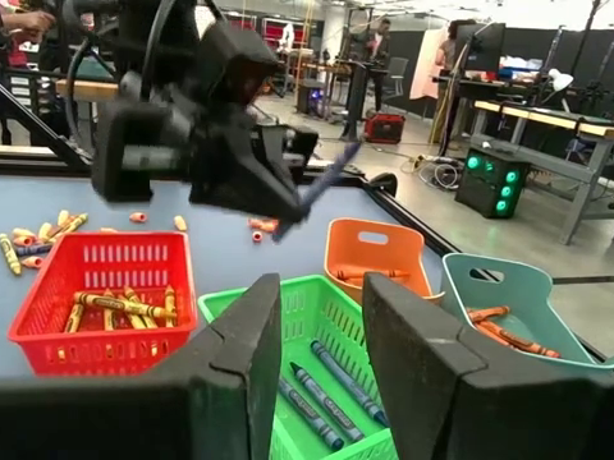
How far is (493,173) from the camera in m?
3.626

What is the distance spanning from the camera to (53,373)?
0.822 ft

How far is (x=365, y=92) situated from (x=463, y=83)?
1297 mm

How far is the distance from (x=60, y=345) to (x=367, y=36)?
523.1 centimetres

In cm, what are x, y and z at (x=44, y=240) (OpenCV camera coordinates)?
(-29.4, 1.2, 44.4)

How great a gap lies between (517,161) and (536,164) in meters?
0.144

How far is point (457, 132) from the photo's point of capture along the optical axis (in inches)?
189.46

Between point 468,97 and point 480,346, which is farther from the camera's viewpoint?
point 468,97

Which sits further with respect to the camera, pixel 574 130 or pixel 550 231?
pixel 550 231

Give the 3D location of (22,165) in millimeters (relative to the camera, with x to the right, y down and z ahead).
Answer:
(-460, -104, 638)

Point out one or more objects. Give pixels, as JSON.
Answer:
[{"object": "crayon", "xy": [330, 171]}]

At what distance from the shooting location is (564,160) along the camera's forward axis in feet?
11.607

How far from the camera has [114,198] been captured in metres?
0.237

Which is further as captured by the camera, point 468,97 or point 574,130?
point 468,97

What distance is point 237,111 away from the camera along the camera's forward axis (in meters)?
0.300

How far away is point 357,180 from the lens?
0.821 metres

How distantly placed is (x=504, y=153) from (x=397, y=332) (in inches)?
157.57

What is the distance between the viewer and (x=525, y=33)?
455.1 centimetres
